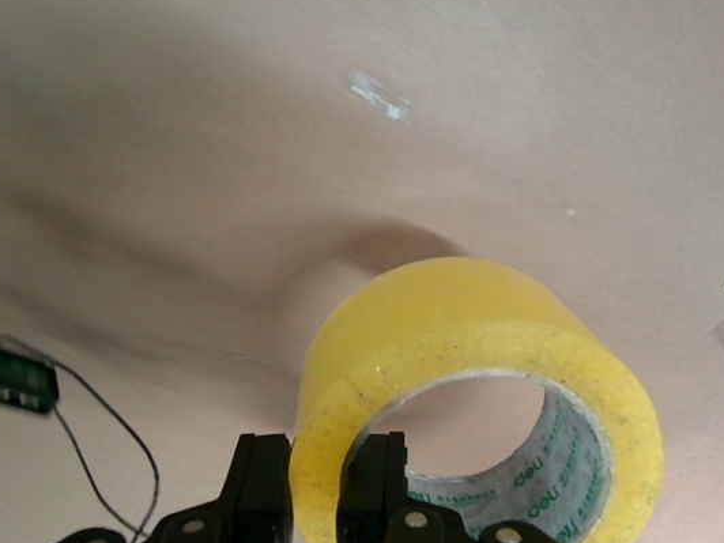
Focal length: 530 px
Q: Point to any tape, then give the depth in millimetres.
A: <485, 315>, 121 millimeters
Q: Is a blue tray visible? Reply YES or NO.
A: NO
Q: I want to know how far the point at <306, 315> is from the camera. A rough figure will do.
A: around 239 millimeters
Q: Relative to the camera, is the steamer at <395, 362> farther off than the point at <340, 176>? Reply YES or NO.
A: I can't see the steamer here.
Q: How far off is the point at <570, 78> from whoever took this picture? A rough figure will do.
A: around 214 millimeters
